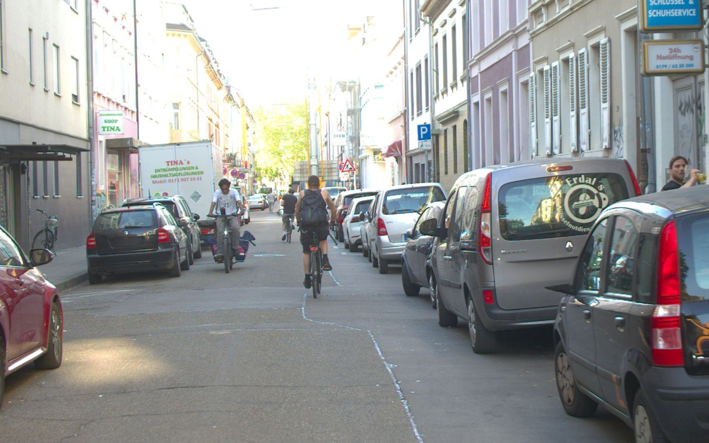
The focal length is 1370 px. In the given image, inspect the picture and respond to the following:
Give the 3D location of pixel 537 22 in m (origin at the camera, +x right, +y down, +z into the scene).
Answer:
(4.09, -4.42, 30.47)

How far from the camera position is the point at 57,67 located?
36693 mm

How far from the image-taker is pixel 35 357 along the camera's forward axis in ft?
36.4

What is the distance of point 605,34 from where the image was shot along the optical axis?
78.3 ft

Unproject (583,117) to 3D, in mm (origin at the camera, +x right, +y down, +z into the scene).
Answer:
(4434, -1995, 26423)

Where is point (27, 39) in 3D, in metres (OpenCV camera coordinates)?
(-7.81, -4.33, 32.62)

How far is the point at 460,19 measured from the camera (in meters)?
46.2

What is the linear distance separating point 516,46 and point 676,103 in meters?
14.6

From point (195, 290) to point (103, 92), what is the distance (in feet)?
78.1

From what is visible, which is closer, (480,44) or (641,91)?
(641,91)

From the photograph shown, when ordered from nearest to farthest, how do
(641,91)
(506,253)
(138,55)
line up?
1. (506,253)
2. (641,91)
3. (138,55)

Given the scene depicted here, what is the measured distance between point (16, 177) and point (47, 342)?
69.3ft

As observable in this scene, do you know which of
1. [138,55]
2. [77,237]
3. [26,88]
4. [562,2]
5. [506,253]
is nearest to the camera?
[506,253]

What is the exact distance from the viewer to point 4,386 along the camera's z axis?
987 cm

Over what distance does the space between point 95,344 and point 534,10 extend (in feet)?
64.9

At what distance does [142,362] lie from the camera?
41.8ft

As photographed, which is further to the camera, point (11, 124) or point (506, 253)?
point (11, 124)

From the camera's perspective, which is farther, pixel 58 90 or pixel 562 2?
pixel 58 90

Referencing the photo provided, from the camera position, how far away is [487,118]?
4015 centimetres

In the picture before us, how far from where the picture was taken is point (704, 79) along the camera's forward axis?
18.6 metres

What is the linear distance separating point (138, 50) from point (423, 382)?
4506 cm

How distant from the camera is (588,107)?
25.3 meters

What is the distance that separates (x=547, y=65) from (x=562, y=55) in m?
1.97
